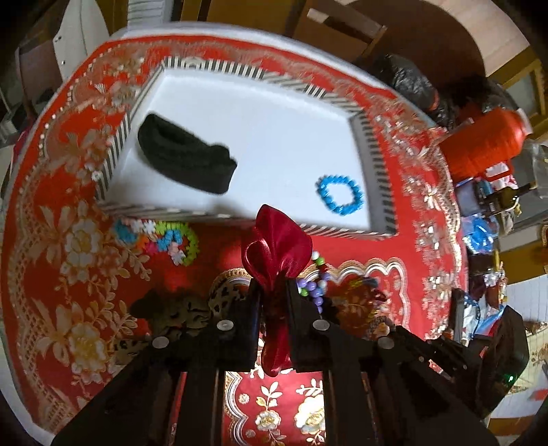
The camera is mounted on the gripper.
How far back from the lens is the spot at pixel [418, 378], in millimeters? Estimated at 43 mm.
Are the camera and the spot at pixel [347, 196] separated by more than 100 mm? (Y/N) Y
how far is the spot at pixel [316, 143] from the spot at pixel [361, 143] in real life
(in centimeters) Looks like 8.9 cm.
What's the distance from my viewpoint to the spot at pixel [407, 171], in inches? The spot at pixel [407, 171] sits about 14.2 in away.
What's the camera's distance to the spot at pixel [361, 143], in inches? I'd say 12.0 in.
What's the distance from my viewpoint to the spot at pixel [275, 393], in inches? I'd say 6.7 in.
